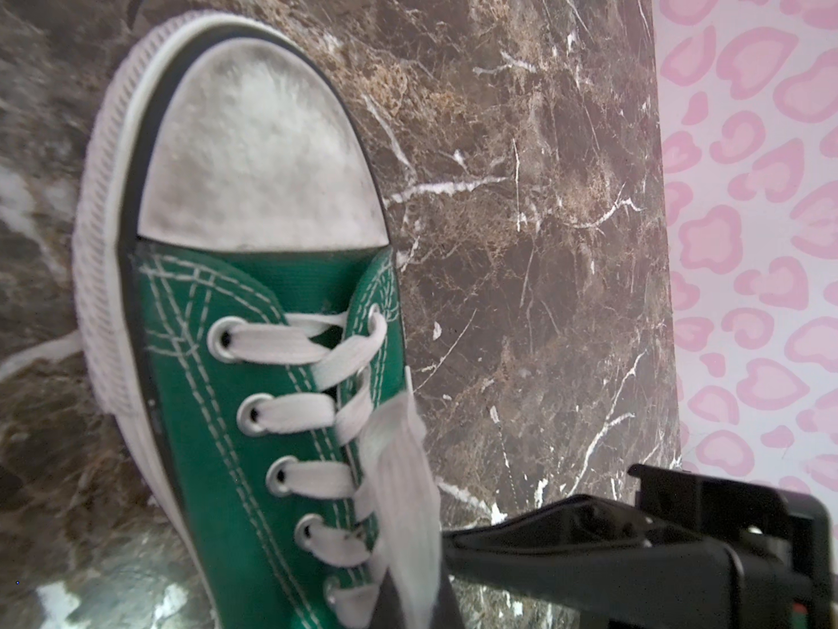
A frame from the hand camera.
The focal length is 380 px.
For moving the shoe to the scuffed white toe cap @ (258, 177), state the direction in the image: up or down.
up

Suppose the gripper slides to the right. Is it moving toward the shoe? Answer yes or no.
no

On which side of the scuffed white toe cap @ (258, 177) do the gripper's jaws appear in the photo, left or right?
right

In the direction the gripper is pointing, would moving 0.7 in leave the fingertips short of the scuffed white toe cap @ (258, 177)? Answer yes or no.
yes

